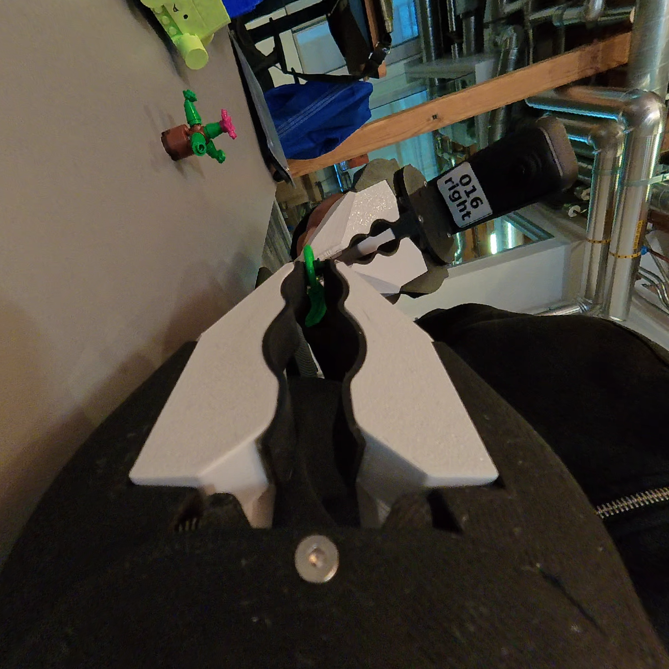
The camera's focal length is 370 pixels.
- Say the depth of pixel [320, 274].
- around 14.0 cm
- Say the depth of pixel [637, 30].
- around 205.5 cm
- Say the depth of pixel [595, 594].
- around 5.4 cm
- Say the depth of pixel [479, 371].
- around 31.5 cm
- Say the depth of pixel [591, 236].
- around 274.8 cm
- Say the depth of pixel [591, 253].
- around 281.7 cm
